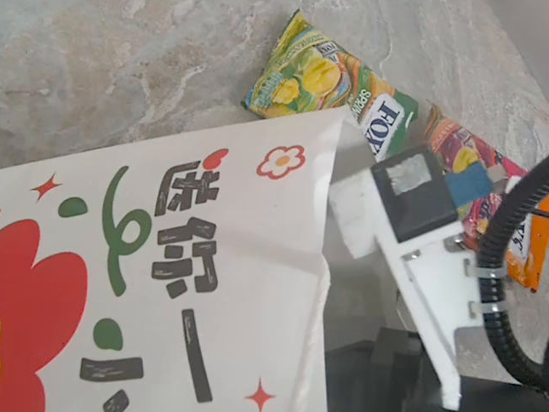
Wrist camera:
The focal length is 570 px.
Find which of the surface at <422, 289> and the surface at <243, 211> lies farther from the camera.
the surface at <422, 289>
Find how much deeper the surface at <65, 31> is than the surface at <237, 288> in this image.
about 356 mm
How much distance separates the camera from the surface at <305, 396>?
about 121 mm
